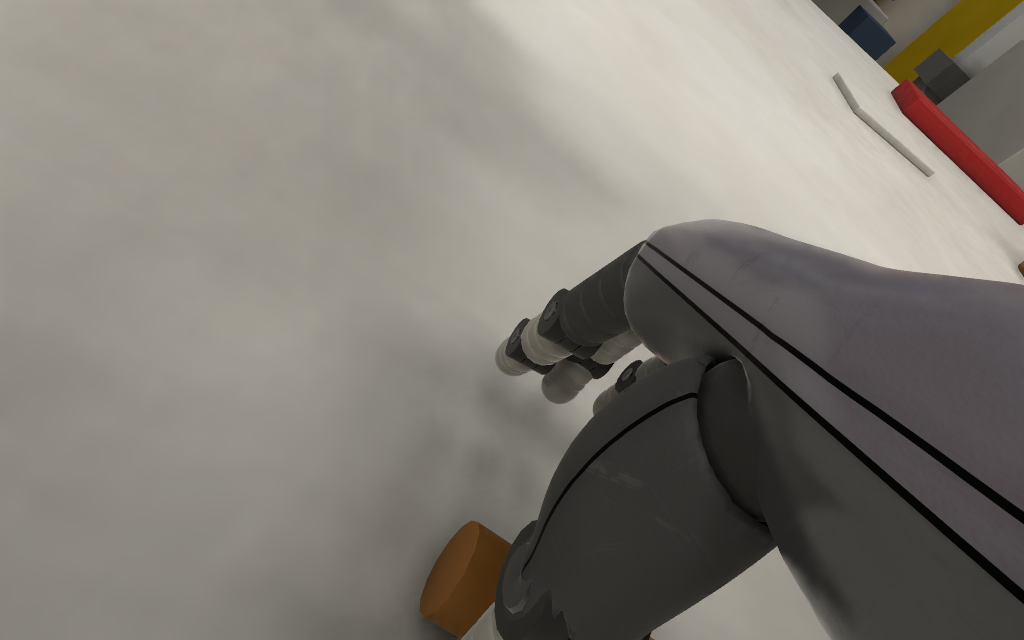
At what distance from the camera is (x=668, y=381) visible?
80mm

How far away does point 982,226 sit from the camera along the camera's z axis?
1.333 meters

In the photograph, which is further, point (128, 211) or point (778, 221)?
point (778, 221)

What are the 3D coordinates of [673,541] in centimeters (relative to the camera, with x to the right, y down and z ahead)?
(2.1, 2.9, 7.5)

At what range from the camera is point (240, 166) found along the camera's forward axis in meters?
0.230

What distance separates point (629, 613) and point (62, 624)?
0.427ft

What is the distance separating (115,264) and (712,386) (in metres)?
0.186

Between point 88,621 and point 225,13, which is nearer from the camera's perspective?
point 88,621

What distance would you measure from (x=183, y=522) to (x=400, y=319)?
0.105 meters

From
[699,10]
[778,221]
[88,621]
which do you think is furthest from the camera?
[699,10]

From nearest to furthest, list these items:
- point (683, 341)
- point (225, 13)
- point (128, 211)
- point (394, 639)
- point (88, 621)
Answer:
1. point (683, 341)
2. point (88, 621)
3. point (394, 639)
4. point (128, 211)
5. point (225, 13)

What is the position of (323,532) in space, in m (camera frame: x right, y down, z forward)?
(-0.056, 0.063, 0.171)

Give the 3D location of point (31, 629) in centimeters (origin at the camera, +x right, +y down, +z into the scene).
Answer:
(-10.6, 6.8, 12.6)

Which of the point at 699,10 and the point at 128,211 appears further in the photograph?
the point at 699,10

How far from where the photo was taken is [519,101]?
1.297 feet

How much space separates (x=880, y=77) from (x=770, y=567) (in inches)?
91.36

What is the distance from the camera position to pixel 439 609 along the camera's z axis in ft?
0.515

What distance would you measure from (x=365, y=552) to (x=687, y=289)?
0.433ft

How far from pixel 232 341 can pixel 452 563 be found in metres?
0.100

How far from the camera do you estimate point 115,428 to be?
0.156m

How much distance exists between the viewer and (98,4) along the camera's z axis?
0.236m

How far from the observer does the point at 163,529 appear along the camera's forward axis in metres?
0.150

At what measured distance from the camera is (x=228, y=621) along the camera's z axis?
146 millimetres
